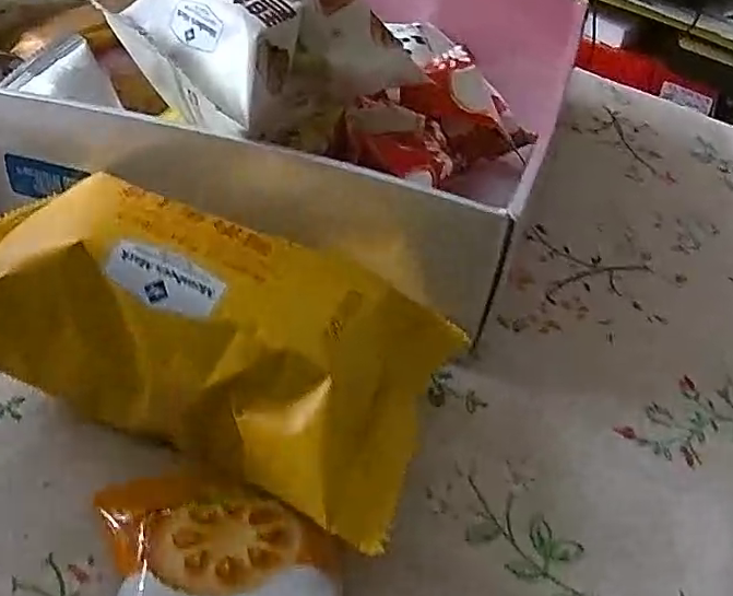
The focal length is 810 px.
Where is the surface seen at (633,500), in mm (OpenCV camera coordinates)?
(66, 46, 185)

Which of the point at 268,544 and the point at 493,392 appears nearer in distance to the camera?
the point at 268,544

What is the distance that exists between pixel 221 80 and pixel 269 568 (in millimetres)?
114

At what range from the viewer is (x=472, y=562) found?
0.539ft

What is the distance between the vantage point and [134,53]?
0.21 m

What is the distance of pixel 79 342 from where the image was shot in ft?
0.51

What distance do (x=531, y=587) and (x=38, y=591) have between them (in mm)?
102

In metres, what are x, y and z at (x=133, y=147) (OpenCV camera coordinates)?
(-0.057, -0.039, 0.198)

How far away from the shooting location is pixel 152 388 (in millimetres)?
155

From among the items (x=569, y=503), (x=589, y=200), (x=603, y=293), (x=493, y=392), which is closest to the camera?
(x=569, y=503)

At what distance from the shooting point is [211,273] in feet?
0.51

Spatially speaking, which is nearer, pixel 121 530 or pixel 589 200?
pixel 121 530

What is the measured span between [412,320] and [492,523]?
0.159 feet

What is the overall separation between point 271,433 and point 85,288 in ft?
0.15

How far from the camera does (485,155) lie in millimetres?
253

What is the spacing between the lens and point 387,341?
0.567ft

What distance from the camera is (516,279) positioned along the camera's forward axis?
9.56 inches

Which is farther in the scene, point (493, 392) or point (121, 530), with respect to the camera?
point (493, 392)

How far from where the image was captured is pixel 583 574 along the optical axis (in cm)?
16.6

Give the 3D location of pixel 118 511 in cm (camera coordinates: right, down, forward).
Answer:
(-4.9, 4.2, 15.2)

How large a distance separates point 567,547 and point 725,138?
26.3 centimetres

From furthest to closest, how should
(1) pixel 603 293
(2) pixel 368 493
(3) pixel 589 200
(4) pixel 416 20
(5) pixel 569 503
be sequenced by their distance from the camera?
(4) pixel 416 20 → (3) pixel 589 200 → (1) pixel 603 293 → (5) pixel 569 503 → (2) pixel 368 493

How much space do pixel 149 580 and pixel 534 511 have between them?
0.09m
